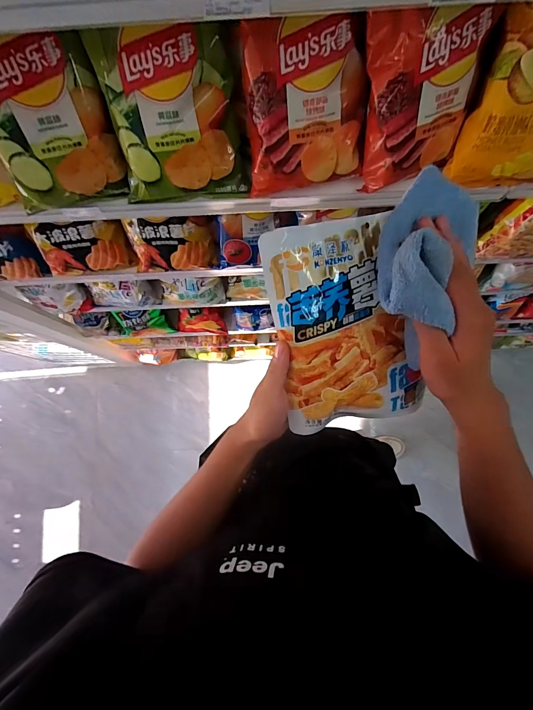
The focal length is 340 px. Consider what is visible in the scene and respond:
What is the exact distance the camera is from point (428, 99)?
0.364 meters

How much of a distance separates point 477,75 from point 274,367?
0.394 meters

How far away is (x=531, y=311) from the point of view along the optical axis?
3.318ft

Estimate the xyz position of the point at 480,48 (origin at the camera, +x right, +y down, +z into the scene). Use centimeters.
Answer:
(21.8, -31.2, 34.5)

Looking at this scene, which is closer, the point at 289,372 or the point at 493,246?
the point at 289,372

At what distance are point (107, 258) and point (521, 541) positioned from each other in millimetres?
735

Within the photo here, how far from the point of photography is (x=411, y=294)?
0.259 metres

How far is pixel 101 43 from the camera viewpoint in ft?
1.101

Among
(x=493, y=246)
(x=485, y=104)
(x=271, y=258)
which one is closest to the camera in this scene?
(x=271, y=258)

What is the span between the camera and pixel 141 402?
1.523m

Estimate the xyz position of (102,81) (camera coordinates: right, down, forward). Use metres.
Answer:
(-0.172, -0.287, 0.355)

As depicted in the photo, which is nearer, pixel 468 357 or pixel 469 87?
pixel 468 357

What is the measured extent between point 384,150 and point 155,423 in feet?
4.624

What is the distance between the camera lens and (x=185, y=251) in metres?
0.620

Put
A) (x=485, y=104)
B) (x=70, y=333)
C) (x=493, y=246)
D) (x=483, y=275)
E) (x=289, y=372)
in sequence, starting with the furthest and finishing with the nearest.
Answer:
(x=70, y=333) → (x=483, y=275) → (x=493, y=246) → (x=485, y=104) → (x=289, y=372)

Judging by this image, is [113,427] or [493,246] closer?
[493,246]

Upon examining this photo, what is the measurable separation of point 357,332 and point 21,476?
1.775 metres

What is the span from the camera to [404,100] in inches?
14.34

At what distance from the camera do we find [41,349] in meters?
1.372

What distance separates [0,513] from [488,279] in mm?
2020

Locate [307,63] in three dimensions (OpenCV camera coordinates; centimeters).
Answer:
(4.2, -30.0, 34.8)

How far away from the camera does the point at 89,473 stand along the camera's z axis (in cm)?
150.2

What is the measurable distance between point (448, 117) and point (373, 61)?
0.363 ft
